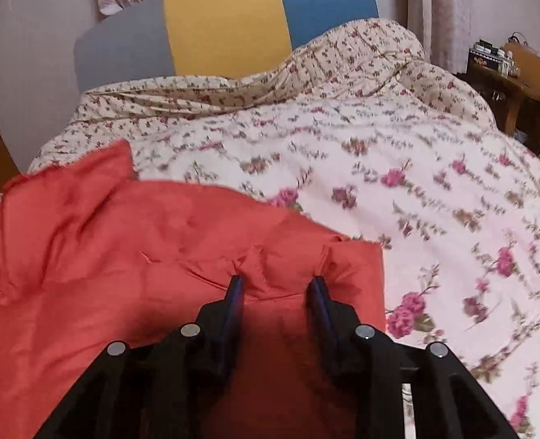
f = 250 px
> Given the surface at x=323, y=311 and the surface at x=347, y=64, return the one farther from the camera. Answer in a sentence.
Comparing the surface at x=323, y=311 with the surface at x=347, y=64, the object at greater depth is the surface at x=347, y=64.
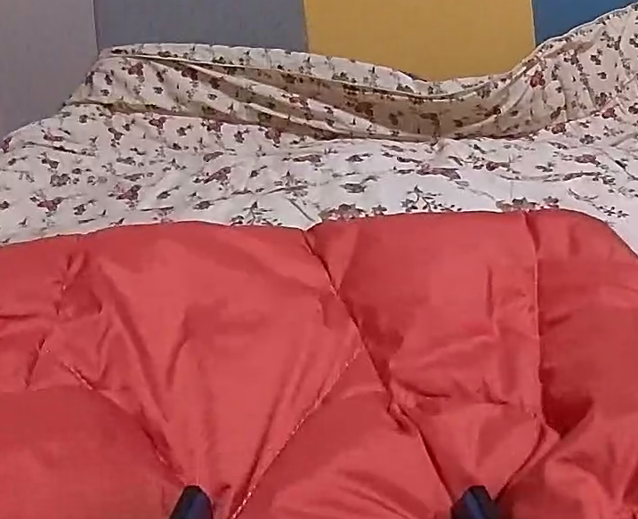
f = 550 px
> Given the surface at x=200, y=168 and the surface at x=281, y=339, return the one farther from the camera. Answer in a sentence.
Comparing the surface at x=200, y=168 with the surface at x=281, y=339, the object at greater depth is the surface at x=200, y=168.
